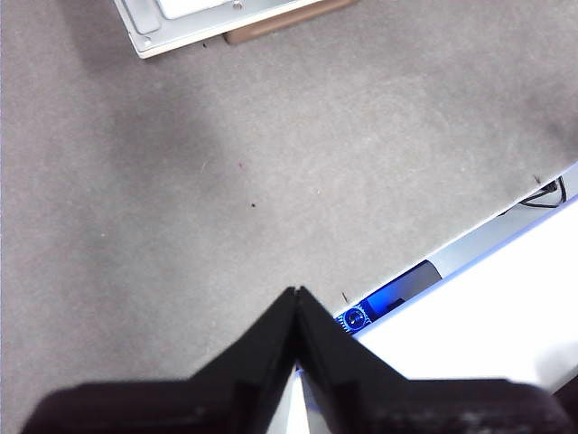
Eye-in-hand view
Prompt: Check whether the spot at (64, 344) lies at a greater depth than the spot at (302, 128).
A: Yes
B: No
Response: B

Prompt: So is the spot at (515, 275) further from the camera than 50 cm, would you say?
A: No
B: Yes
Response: A

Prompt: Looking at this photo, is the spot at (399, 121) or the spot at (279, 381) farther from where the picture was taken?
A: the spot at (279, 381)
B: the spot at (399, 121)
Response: B

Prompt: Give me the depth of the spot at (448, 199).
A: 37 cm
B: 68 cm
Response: A

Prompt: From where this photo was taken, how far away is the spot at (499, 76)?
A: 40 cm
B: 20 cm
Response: A

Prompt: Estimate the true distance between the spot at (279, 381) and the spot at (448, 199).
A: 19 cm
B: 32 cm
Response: B

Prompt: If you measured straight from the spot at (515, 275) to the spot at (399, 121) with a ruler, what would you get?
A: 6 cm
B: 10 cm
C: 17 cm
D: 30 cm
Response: C

